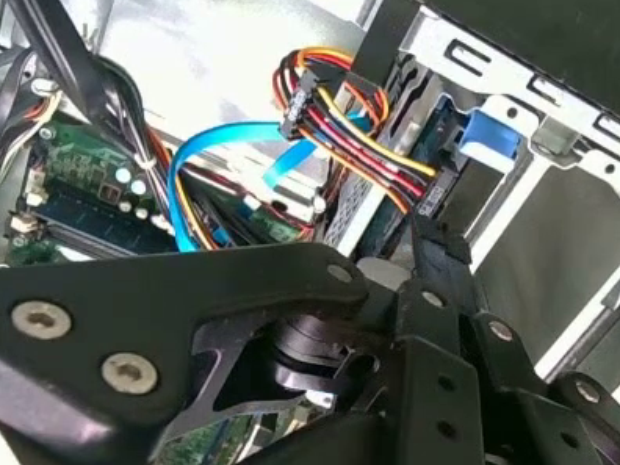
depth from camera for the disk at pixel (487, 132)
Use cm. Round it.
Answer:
18
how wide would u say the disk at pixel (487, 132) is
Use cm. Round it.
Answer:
2
